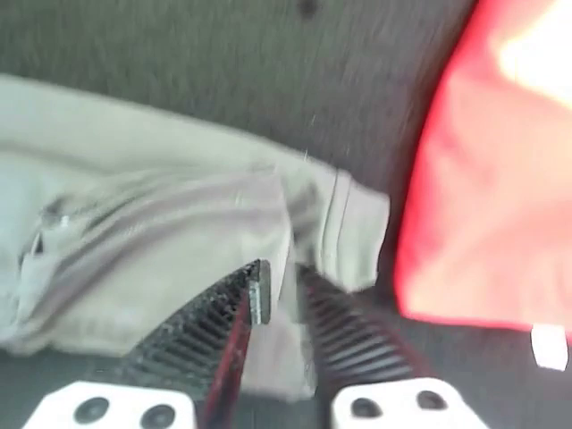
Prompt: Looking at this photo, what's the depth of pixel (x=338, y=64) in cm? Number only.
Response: 18.1

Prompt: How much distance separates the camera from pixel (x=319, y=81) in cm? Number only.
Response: 18.3

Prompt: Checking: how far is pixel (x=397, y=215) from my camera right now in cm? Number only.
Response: 19.9

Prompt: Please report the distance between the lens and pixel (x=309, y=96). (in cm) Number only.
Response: 18.4

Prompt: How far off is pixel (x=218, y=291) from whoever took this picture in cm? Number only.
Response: 10.4

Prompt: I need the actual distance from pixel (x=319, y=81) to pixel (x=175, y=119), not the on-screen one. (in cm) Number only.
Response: 6.6

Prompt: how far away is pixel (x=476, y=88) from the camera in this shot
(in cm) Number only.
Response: 16.7

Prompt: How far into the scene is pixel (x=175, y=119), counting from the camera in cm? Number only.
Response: 17.1

